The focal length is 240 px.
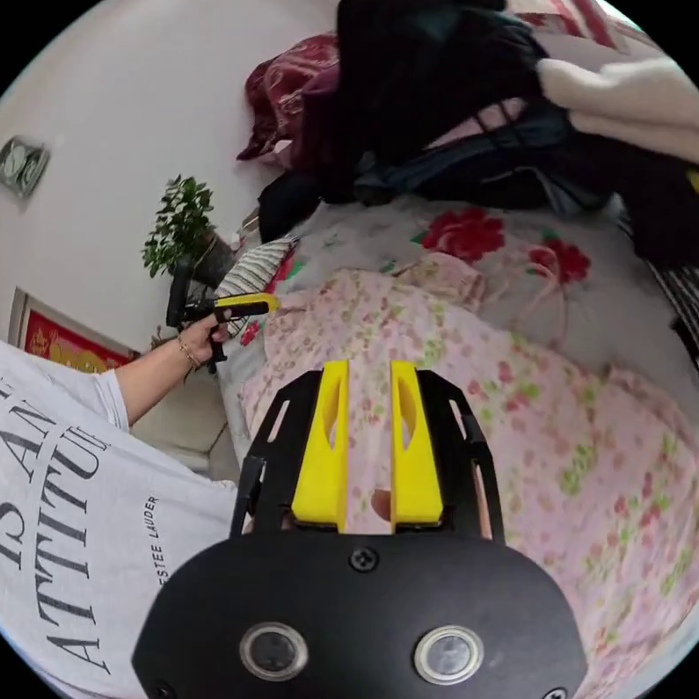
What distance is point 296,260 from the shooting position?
643mm

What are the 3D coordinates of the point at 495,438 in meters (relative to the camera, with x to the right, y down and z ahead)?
(0.138, 0.082, 0.198)

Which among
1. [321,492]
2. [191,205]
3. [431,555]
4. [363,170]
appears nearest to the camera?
[431,555]

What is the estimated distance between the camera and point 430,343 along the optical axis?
277mm

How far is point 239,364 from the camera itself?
0.568m

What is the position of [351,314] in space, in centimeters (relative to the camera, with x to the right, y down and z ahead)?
(0.3, -5.5, 38.5)

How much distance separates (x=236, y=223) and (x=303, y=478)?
60.48 inches

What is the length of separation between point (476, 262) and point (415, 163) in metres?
0.206

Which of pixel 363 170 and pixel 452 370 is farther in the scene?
pixel 363 170

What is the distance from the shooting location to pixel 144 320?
1.154m

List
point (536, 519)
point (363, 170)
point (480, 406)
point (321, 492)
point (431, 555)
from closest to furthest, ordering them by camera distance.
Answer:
point (431, 555)
point (321, 492)
point (536, 519)
point (480, 406)
point (363, 170)

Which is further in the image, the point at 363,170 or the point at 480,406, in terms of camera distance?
the point at 363,170

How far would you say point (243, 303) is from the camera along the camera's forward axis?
397 mm

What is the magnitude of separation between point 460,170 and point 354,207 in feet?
1.141

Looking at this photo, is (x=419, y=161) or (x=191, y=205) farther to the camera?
(x=191, y=205)

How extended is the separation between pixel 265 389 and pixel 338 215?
1.651ft

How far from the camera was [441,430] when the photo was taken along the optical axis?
0.078 meters

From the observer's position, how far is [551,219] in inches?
10.44

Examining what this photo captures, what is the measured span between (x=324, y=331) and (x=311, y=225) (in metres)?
0.473

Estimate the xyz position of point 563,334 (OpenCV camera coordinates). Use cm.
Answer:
(23.0, -2.1, 20.6)

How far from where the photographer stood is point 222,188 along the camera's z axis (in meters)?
1.096

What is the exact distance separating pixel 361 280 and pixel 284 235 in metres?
0.554

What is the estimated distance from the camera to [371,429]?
11.44 inches
